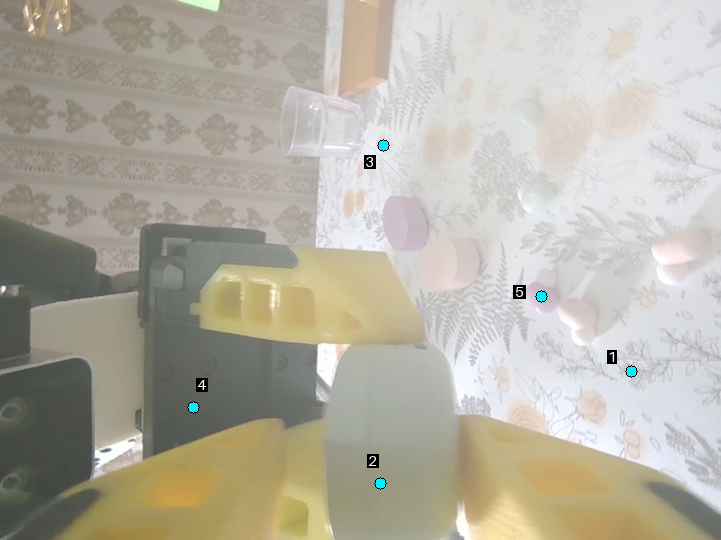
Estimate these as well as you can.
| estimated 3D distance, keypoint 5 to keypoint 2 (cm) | 21 |
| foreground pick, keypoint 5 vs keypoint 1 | keypoint 1 |
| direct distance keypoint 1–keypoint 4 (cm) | 21 |
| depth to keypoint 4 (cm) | 15 |
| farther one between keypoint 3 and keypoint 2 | keypoint 3 |
